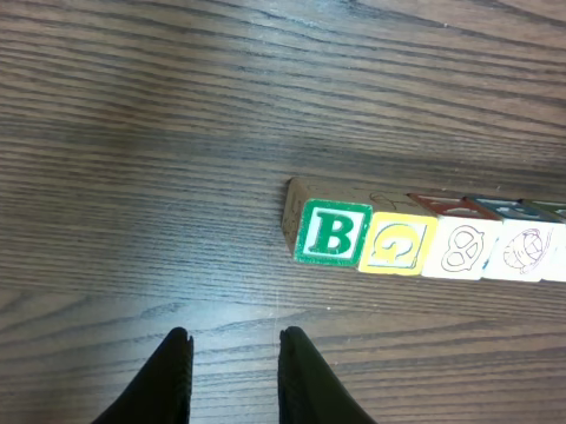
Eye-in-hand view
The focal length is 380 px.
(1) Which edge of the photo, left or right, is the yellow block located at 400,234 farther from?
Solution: left
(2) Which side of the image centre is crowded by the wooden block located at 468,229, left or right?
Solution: right
